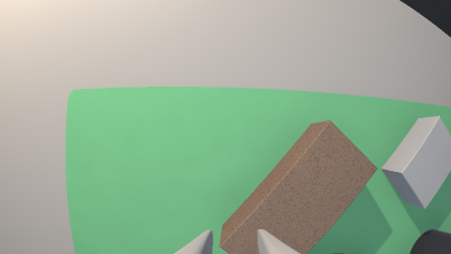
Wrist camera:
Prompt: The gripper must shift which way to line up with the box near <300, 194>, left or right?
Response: Right.

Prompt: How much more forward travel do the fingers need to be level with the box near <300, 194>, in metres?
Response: 0.050 m.

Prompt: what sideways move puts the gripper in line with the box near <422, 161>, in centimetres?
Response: Right by 18.7 cm.

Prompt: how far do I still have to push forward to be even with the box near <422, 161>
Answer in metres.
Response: 0.062 m.

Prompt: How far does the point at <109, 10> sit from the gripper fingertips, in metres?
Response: 0.273 m.

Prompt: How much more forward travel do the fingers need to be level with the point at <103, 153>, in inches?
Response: 4.1 in.

